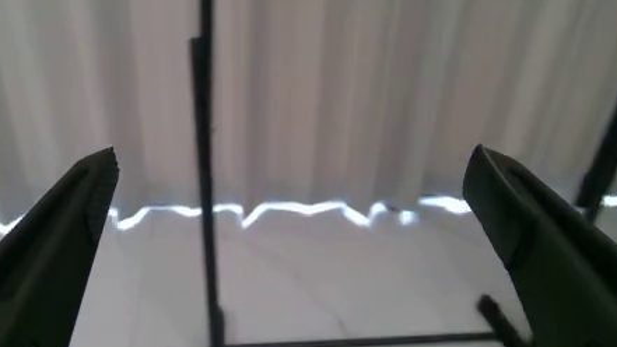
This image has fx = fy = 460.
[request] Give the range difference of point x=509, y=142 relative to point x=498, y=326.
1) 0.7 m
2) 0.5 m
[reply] 2)
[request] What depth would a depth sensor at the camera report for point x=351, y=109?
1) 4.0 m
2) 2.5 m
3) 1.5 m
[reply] 3)
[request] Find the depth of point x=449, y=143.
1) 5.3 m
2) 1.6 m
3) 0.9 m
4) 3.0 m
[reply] 2)
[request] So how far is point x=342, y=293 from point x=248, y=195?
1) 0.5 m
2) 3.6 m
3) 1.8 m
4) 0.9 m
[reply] 1)
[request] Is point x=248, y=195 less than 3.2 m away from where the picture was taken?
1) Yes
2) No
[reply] 1)
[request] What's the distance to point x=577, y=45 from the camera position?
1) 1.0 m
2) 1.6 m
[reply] 2)
